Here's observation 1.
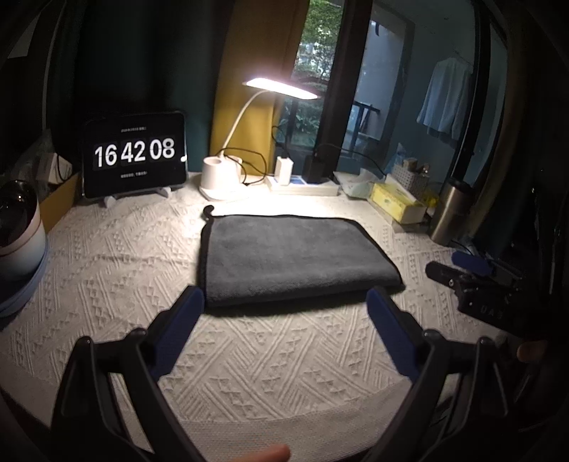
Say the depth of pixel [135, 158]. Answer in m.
Looks like 0.371 metres.
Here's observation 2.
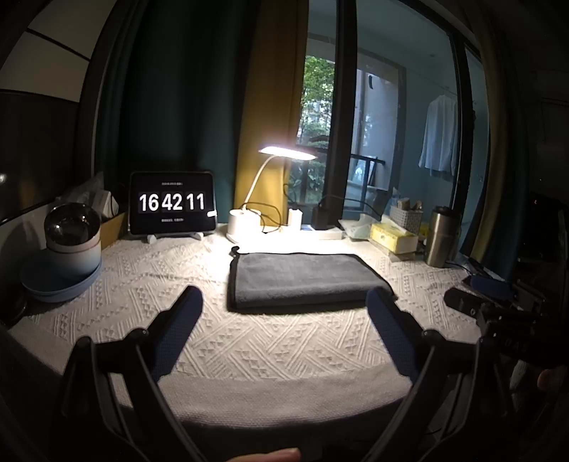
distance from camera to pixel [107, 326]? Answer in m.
Approximately 0.206 metres.
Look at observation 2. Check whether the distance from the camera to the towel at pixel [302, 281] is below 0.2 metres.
no
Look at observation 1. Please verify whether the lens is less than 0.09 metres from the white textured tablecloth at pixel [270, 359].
no
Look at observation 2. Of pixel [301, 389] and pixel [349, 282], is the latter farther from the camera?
yes
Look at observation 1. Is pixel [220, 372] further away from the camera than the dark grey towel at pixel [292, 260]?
no
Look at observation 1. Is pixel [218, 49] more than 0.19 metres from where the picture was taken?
yes
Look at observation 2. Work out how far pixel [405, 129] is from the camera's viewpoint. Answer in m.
It's about 2.093 metres away.
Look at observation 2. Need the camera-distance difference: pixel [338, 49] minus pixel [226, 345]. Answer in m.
Looks like 0.394 metres.
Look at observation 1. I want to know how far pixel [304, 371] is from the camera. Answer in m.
Close to 0.188 metres.
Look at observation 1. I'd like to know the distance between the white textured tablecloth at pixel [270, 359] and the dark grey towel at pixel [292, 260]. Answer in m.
They're about 0.152 metres apart.
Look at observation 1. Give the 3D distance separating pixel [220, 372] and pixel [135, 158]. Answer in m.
About 0.440 metres apart.
